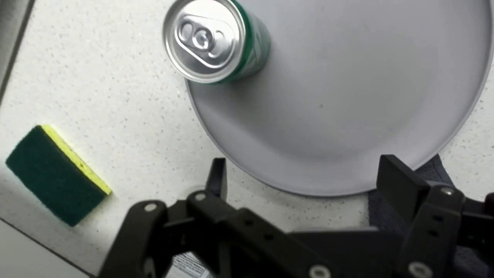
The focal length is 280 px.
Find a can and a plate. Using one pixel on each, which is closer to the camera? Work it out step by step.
Can: at (217, 39), depth ≈ 17.0 cm
Plate: at (364, 91), depth ≈ 26.5 cm
Compare the depths: 17.0 < 26.5
Answer: can
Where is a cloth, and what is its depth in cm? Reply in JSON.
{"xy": [384, 219], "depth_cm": 27.4}
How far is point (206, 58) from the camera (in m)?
0.175
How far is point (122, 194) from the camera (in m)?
0.339
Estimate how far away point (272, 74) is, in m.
0.273
